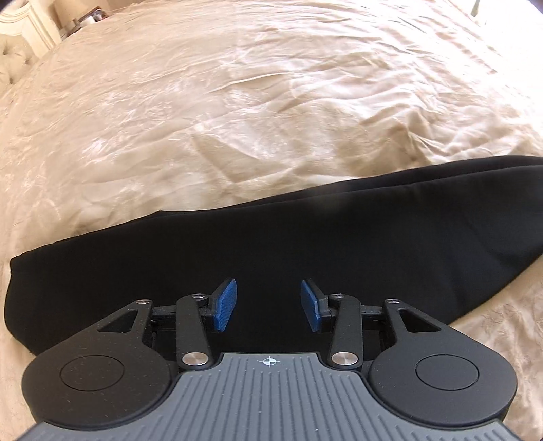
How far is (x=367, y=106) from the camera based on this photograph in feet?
0.824

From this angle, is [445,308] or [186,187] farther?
[186,187]

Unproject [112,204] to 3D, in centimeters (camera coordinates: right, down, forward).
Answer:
(-17.4, -2.2, 23.9)

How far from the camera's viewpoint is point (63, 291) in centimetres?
19.5

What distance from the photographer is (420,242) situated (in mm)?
185

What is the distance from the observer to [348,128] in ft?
0.792

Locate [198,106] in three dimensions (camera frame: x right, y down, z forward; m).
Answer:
(-0.088, -0.147, 0.281)

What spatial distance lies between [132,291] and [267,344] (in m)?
0.122

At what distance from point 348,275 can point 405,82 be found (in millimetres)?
275

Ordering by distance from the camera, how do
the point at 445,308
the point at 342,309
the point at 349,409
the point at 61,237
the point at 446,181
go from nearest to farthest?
the point at 349,409
the point at 342,309
the point at 445,308
the point at 446,181
the point at 61,237

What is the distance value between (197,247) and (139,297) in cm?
6.8

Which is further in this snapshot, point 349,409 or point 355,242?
point 355,242

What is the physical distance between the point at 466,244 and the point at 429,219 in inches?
1.81

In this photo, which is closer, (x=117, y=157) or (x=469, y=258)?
(x=469, y=258)

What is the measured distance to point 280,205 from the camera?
0.693ft

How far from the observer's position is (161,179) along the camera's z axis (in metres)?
0.241

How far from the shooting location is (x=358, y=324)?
78mm

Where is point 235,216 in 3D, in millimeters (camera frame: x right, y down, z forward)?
(-28, -7, 210)

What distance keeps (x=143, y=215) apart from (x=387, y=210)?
22.8 centimetres

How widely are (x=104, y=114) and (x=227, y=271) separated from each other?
1.169 feet

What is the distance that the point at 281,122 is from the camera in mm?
254

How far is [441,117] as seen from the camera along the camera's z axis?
0.238 metres

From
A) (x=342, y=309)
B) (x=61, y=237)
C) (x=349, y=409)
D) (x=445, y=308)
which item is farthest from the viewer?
(x=61, y=237)
